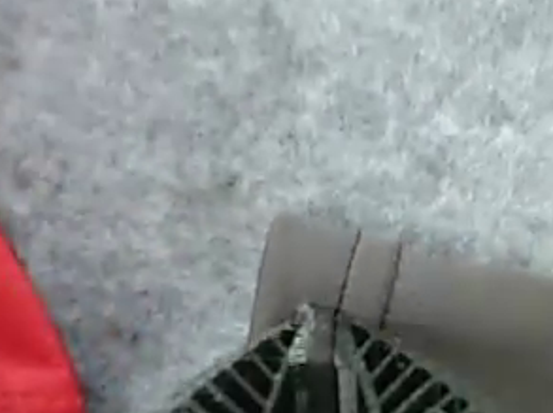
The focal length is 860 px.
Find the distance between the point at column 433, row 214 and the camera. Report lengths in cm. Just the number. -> 13.2
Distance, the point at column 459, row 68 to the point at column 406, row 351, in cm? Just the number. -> 4.8
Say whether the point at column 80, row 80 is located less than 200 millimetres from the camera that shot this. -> yes
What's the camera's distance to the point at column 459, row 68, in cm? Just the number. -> 13.5
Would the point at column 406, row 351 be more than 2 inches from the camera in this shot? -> yes
